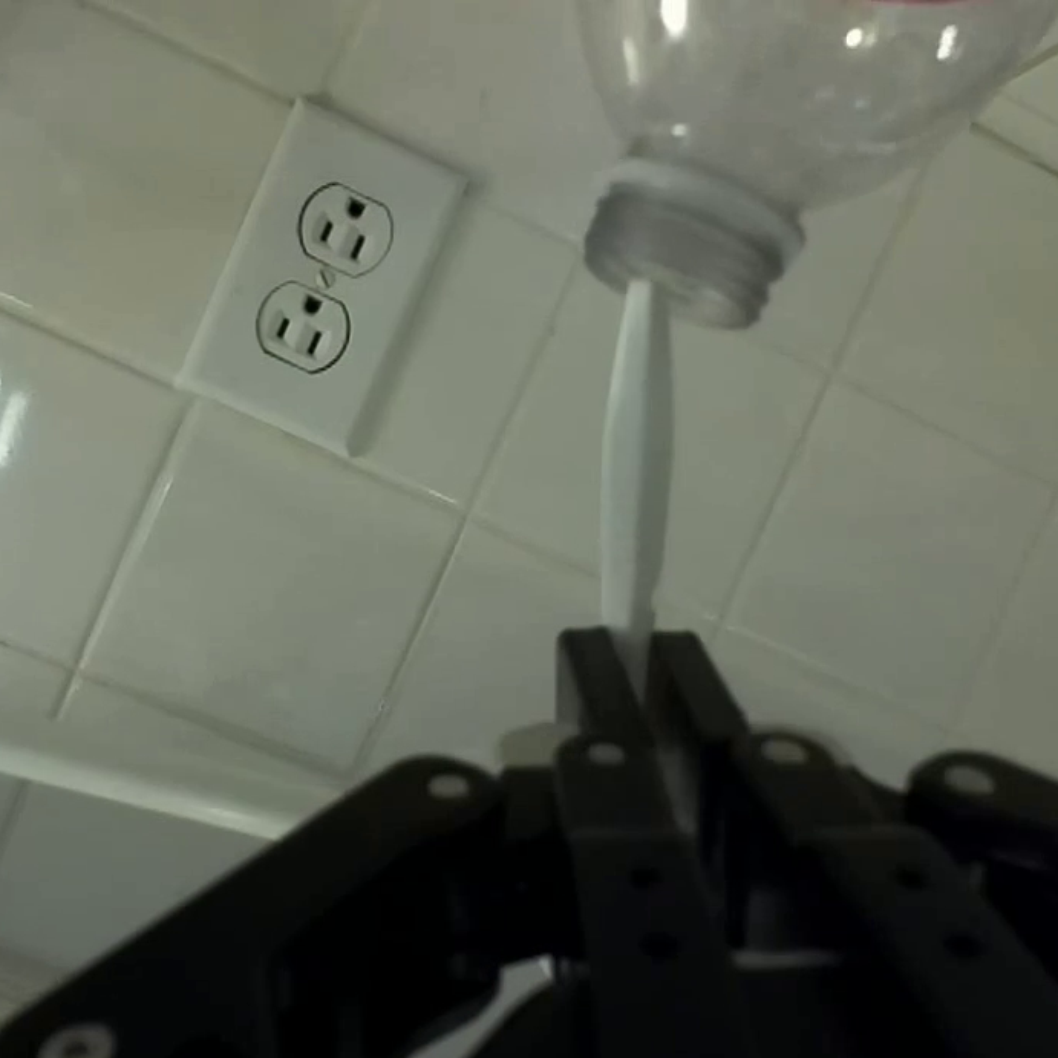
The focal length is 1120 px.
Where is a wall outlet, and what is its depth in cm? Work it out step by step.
Position in the image: (351, 208)
Endpoints: (264, 420), (385, 140)
Size in the image = sqrt((385 - 264)^2 + (420 - 140)^2) = 305 px
True size ≈ 11.1 cm
Depth = focal length * true size / size in the image = 1120 * 11.1 / 305 = 40.8 cm
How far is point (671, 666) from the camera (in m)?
0.152
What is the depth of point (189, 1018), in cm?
8.6
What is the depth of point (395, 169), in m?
0.410
